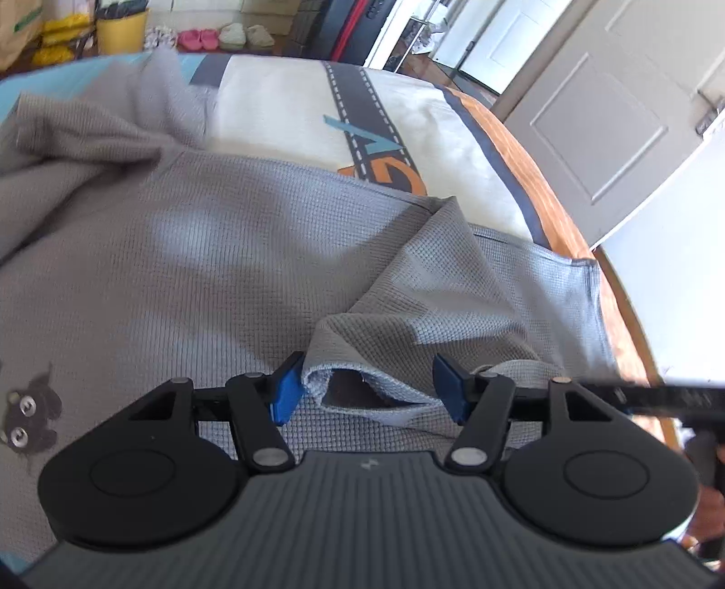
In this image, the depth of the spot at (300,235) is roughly 22.0 cm.
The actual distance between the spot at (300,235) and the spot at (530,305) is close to 19.5 cm.
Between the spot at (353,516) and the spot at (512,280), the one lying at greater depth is the spot at (512,280).
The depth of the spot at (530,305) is 26.6 cm.
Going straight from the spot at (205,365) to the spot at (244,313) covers 3.8 cm.
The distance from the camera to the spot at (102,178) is 17.3 cm.
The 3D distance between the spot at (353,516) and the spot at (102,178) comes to 25.5 cm.
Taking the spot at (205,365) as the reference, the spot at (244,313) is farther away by 2.5 cm.
